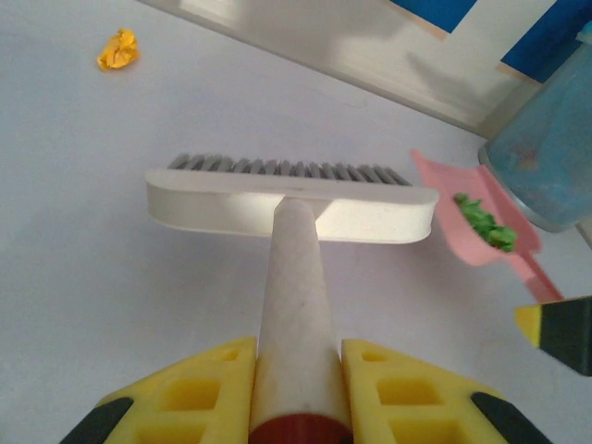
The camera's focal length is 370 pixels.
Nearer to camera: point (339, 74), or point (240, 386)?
Point (240, 386)
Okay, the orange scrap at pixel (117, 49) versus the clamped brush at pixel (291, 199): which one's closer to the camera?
The clamped brush
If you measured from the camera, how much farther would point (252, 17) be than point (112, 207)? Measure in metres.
0.257 metres
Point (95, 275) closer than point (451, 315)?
Yes
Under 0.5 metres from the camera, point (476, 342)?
Yes
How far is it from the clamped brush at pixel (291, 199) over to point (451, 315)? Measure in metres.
0.300 metres
